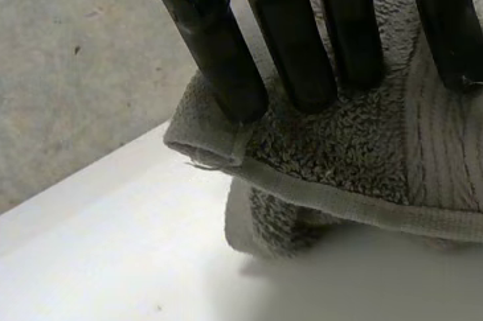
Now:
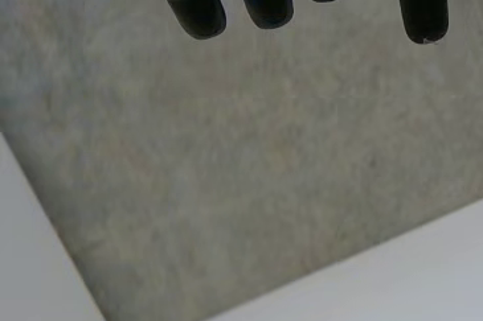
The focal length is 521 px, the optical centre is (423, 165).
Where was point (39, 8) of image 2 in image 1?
out of view
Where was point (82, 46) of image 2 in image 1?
out of view
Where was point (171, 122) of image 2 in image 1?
out of view
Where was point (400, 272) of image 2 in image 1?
[124, 173]
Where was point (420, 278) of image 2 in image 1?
[145, 173]
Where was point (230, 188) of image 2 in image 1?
out of view
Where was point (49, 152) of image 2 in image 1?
out of view
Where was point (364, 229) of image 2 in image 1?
[86, 136]
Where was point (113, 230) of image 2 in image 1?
out of view
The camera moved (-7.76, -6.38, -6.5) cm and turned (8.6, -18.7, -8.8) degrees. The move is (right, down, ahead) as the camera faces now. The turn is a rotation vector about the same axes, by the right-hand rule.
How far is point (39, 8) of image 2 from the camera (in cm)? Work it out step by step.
Same point in image 1: out of view, so can't triangulate
Estimated depth: about 55.1 cm
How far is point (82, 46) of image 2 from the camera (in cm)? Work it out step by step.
Same point in image 1: out of view, so can't triangulate
Estimated depth: about 56.5 cm
